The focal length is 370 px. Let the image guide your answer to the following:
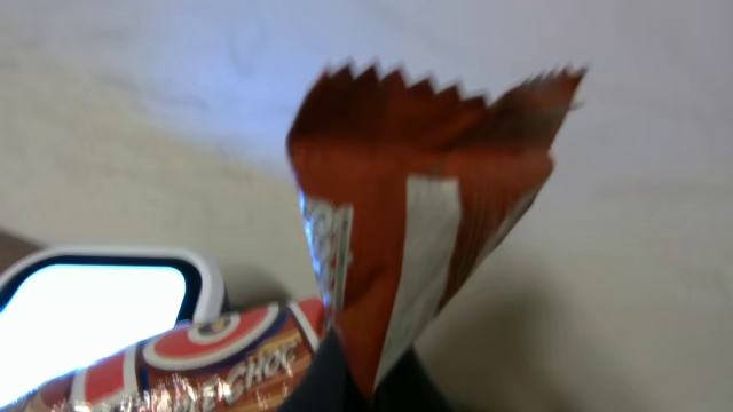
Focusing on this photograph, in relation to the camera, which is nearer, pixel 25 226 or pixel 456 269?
pixel 456 269

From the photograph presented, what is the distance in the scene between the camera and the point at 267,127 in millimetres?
148

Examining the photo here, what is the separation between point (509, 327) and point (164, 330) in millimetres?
131

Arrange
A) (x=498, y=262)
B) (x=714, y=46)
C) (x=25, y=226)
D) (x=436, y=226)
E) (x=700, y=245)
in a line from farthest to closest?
(x=25, y=226) → (x=498, y=262) → (x=700, y=245) → (x=714, y=46) → (x=436, y=226)

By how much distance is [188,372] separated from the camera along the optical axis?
0.104 metres

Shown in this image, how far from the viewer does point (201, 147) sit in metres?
0.166

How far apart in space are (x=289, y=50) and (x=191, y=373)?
108 millimetres

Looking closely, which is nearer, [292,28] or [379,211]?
[379,211]

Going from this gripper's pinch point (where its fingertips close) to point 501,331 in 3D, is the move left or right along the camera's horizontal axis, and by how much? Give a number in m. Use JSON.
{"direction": "right", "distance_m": 0.058}

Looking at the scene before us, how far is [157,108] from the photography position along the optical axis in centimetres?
16.5

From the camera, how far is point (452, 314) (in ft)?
0.531

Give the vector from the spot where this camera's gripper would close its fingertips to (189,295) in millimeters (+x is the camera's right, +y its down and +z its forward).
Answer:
(-62, -2, 38)

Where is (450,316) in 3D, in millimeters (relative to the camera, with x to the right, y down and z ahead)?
(38, 49, 163)

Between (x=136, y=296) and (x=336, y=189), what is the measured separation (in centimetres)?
10.3

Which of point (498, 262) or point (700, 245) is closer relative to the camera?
point (700, 245)

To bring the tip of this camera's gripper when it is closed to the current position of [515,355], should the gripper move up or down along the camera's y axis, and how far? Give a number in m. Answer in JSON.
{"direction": "down", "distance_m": 0.030}

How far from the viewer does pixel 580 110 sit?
0.347ft

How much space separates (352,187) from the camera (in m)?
0.069

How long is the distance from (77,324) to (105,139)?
10.7 centimetres

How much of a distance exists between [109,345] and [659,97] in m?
0.178

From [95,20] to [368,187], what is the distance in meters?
0.162

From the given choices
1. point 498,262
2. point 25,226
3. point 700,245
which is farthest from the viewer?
point 25,226

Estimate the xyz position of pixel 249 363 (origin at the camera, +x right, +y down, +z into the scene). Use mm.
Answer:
(-32, 45, 104)

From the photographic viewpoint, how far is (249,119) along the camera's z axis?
15.0cm

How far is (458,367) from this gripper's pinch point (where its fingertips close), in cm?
10.2

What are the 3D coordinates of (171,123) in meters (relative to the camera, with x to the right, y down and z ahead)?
(-0.087, -0.037, 0.167)

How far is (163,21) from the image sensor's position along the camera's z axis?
142 mm
